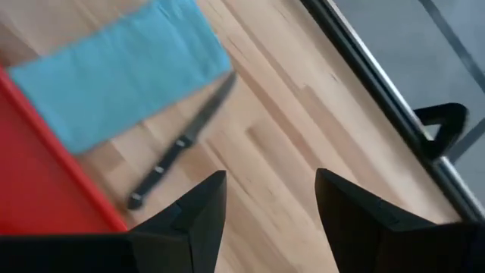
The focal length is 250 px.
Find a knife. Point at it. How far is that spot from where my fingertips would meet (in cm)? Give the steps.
Where the fingertips would meet: at (270, 179), depth ≈ 10.9 cm
Knife: at (178, 148), depth ≈ 29.6 cm
Forward = object depth - fingertip depth = 29.6 - 10.9 = 18.7 cm
Right of the fingertips ≈ -9.3 cm
Down from the fingertips ≈ -0.6 cm
Straight-line distance = sqrt(forward^2 + right^2 + down^2) = sqrt(18.7^2 + (-9.3)^2 + (-0.6)^2) = 20.9 cm
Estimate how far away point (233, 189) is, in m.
0.315
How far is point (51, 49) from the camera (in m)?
0.288
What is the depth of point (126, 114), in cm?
29.4
